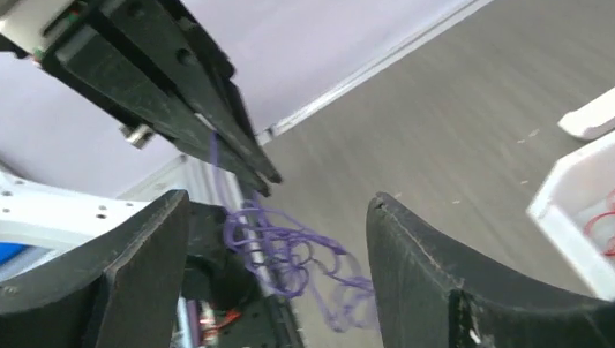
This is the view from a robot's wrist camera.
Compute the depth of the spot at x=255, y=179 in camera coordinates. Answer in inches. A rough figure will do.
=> The spot at x=255, y=179 sits about 10 in away.
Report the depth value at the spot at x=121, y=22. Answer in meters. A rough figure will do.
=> The depth is 0.22 m.
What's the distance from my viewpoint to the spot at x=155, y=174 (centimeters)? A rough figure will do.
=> Estimated at 85 cm.
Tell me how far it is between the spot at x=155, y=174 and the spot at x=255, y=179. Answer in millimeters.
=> roughly 638 mm
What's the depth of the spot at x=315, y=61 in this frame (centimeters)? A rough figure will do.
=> Estimated at 81 cm.
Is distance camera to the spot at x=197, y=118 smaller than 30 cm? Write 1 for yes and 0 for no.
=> 1
